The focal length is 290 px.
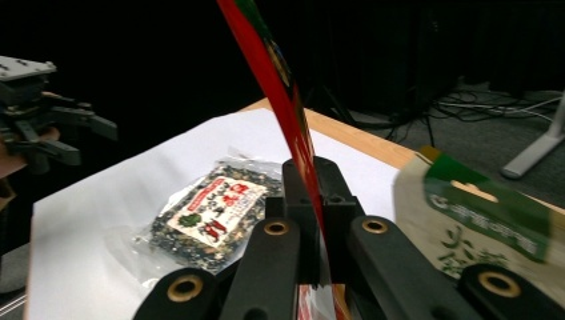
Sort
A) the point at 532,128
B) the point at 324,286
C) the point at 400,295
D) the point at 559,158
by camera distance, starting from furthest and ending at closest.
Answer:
the point at 532,128, the point at 559,158, the point at 324,286, the point at 400,295

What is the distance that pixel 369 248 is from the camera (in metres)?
0.063

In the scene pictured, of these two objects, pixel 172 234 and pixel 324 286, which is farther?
pixel 172 234

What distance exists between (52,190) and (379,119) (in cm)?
167.2

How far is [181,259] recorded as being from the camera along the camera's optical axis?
36.5cm

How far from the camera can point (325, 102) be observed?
1.736 meters

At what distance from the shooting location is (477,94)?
186.4 cm

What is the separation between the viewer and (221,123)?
68.0 centimetres

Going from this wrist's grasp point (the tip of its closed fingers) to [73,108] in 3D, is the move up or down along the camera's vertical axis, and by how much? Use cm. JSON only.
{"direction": "up", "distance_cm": 8.0}

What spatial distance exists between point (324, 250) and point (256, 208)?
13.43 inches

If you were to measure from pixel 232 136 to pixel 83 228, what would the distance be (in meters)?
0.311

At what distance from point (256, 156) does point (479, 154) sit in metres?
1.353

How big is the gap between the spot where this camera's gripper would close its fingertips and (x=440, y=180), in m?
0.124

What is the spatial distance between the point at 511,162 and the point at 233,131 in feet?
4.480

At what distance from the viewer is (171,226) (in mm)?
410

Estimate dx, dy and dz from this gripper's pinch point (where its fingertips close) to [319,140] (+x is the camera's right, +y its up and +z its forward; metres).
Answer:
(0.061, 0.043, 0.432)

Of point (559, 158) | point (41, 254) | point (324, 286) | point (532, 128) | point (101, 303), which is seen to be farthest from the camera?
point (532, 128)

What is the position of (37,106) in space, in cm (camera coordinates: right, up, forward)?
(-32.5, 7.2, 38.3)

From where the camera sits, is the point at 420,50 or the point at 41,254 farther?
the point at 420,50

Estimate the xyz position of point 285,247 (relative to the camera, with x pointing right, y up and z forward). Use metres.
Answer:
(0.001, -0.019, 0.064)

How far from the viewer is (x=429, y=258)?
22.9 centimetres

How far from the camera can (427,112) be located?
1802mm

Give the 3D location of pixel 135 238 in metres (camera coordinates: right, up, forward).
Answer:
(-0.213, -0.113, 0.418)

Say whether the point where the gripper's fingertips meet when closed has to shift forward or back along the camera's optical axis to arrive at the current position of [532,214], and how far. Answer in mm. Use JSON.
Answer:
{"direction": "forward", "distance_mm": 35}

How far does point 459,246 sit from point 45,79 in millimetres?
508

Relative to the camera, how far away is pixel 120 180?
0.558m

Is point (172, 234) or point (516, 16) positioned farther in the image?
point (516, 16)
